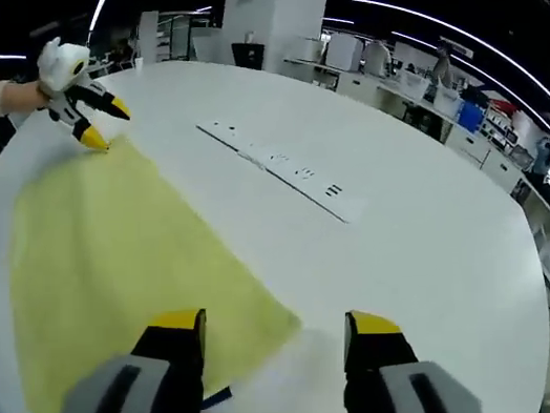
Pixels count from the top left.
**Question:** Let me know the depth of point 275,273. I need it in cm. Number only.
**Answer:** 16

**Question:** Where along the depth axis is point 146,52, counting from the camera (cm)? Number only.
**Answer:** 398

**Question:** Where along the depth axis is point 267,48, counting from the camera (cm)? Number only.
**Answer:** 216

**Question:** Need depth of point 193,77 from the camera. I need it in cm. Number only.
**Answer:** 72

